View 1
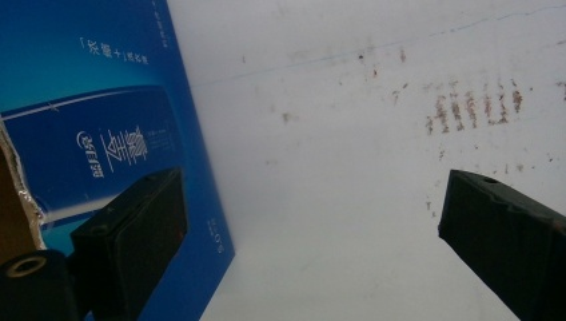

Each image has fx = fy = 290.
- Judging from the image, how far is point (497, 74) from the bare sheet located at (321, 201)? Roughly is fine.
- roughly 7 inches
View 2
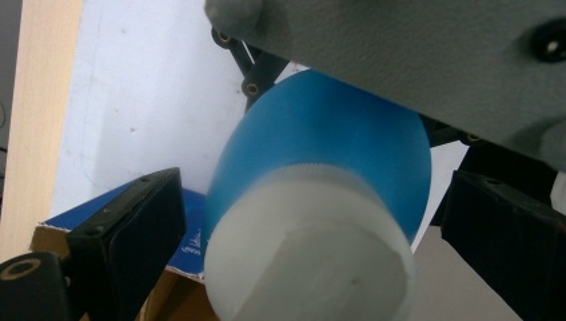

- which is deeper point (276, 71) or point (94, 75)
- point (94, 75)
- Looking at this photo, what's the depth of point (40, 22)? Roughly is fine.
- roughly 15 inches
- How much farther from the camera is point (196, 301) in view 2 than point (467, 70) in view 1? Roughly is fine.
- 5 inches
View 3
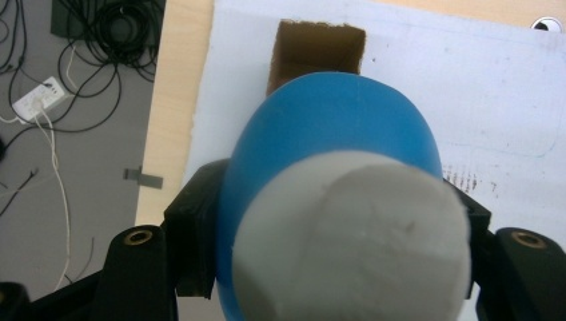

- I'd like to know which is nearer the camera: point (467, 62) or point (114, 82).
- point (467, 62)
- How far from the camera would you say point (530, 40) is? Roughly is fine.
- roughly 18 inches
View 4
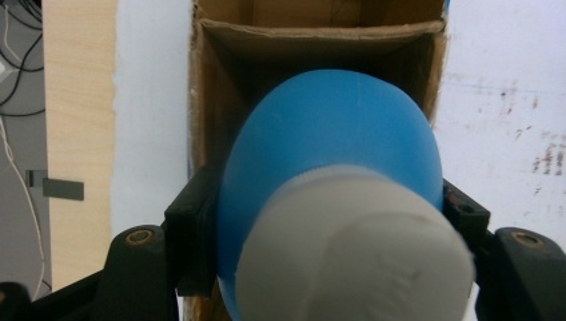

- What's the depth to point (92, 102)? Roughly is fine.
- roughly 12 inches
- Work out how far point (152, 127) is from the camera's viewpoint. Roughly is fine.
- roughly 12 inches
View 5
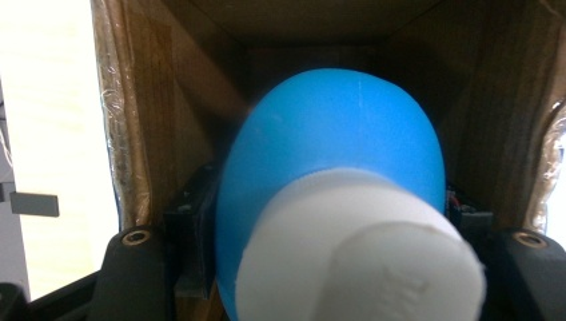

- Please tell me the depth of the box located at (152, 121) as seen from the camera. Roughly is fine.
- roughly 3 inches
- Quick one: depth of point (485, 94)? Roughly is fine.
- roughly 3 inches
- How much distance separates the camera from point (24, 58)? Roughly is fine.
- roughly 10 inches
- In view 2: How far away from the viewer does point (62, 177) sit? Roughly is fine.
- roughly 16 inches
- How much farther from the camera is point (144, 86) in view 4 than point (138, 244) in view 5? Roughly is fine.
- 9 inches
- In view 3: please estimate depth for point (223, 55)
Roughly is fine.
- roughly 19 inches
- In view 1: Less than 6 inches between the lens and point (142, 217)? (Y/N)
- Y
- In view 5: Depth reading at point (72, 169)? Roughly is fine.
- roughly 10 inches
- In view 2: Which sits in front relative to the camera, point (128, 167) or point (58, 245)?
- point (58, 245)
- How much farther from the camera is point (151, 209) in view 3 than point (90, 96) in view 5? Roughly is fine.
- 11 inches
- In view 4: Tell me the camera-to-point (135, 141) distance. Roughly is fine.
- roughly 12 inches
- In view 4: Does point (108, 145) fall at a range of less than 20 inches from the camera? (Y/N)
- Y
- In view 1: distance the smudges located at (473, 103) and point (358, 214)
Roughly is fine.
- roughly 5 inches
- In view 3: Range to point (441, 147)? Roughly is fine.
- roughly 19 inches
